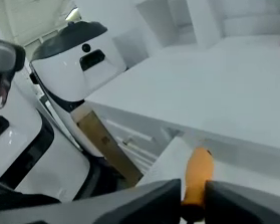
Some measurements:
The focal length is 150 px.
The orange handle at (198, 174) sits 11.1cm from the camera.
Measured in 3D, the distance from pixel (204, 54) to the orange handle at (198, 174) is 46.9cm.
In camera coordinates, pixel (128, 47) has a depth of 122.7cm.
